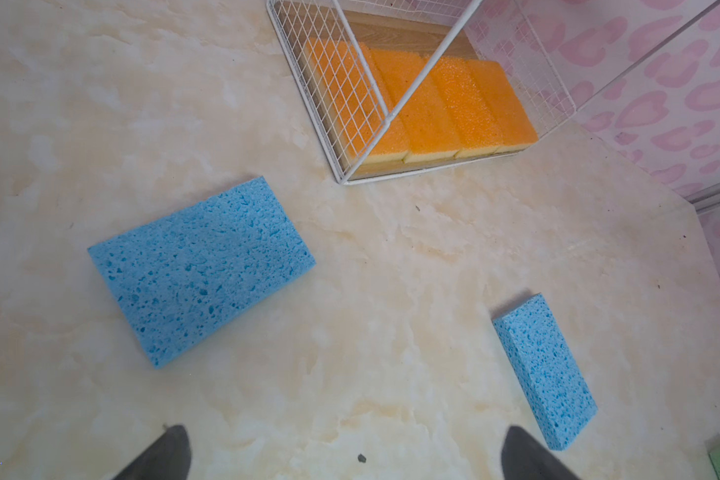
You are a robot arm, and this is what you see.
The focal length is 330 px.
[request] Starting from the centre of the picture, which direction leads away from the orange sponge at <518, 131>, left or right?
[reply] Left.
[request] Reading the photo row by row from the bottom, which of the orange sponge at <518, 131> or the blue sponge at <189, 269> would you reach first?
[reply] The blue sponge.
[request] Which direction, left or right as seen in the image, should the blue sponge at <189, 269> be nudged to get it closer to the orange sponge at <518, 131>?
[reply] Right.
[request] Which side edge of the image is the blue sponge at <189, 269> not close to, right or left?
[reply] Right.
